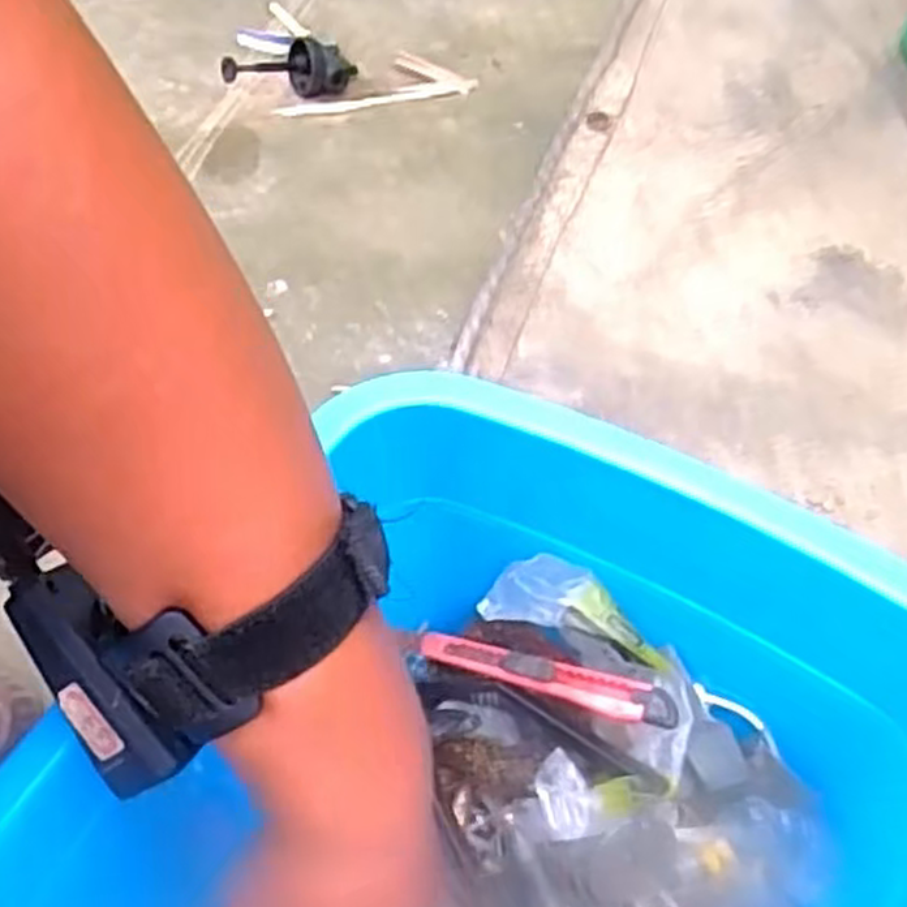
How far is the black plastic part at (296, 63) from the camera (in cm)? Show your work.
Edges: (222, 58), (350, 87)
Actual size across the line of sight ≈ 10.5 cm
Size in pixels = √((350 - 222)² + (87 - 58)²) = 131 px
Focal length ≈ 1020 px
Distance = focal length · actual size / size in pixels = 1020 · 10.5 / 131 = 81.8 cm
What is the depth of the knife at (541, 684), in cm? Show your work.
Edges: (404, 646), (677, 712)
Actual size across the line of sight ≈ 12.0 cm
Size in pixels = √((677 - 404)² + (712 - 646)²) = 281 px
Distance = focal length · actual size / size in pixels = 1020 · 12.0 / 281 = 43.6 cm
